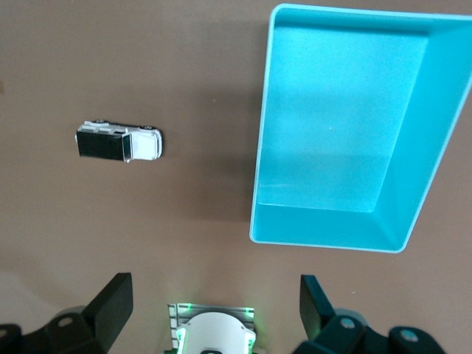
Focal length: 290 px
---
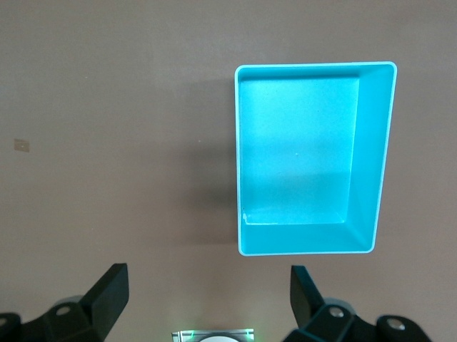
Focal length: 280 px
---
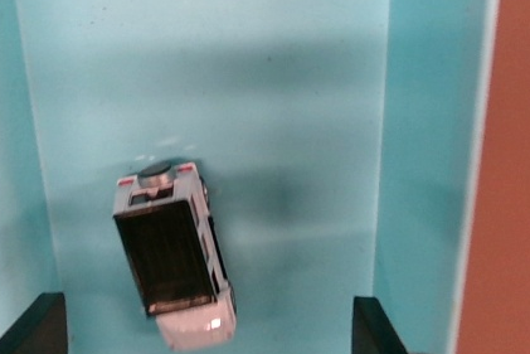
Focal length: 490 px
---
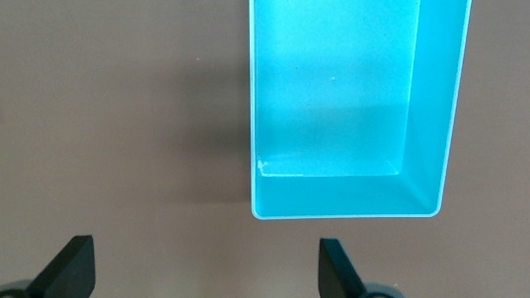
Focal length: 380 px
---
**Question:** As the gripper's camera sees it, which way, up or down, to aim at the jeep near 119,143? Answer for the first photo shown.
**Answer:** The gripper should go up.

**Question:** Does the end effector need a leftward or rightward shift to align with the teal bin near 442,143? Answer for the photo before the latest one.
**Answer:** Looks like right.

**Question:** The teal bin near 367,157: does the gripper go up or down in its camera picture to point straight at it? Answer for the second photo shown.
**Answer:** Up, in the camera frame.

